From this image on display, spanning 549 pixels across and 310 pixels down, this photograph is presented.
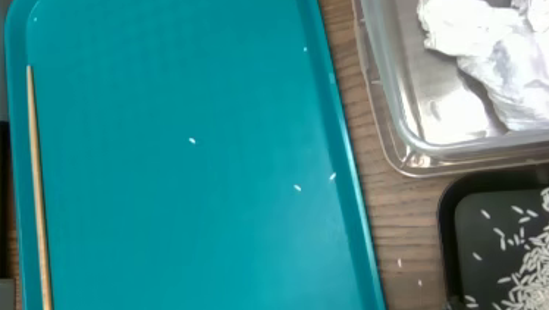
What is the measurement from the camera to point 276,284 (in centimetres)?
34.6

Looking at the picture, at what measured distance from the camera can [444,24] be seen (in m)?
0.32

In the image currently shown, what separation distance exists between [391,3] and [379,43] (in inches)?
4.30

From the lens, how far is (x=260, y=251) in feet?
1.16

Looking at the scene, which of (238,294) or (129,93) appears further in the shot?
(129,93)

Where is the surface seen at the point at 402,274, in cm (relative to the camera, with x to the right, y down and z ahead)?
(8.2, 7.7, 32.6)

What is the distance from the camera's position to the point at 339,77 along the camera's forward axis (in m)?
0.36

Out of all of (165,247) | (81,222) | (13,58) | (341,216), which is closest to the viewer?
(341,216)

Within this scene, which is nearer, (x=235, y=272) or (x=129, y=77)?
(x=235, y=272)

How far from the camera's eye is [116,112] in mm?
408

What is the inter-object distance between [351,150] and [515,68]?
0.10 m

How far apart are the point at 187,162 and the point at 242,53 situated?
97 mm

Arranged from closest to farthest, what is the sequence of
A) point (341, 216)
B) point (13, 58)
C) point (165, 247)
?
point (341, 216) → point (165, 247) → point (13, 58)

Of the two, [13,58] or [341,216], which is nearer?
[341,216]

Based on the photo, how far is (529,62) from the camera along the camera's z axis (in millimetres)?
283

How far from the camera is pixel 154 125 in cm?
39.3

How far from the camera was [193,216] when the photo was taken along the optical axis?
37.2cm

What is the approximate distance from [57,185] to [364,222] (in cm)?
27.4

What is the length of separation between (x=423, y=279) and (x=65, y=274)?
29.1 cm

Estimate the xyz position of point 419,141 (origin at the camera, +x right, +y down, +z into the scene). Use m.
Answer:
(0.091, -0.009, 0.323)

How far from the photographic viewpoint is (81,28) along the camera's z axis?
43.2 cm

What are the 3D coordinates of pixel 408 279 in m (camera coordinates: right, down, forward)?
(0.085, 0.081, 0.325)

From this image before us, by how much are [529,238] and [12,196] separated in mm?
419
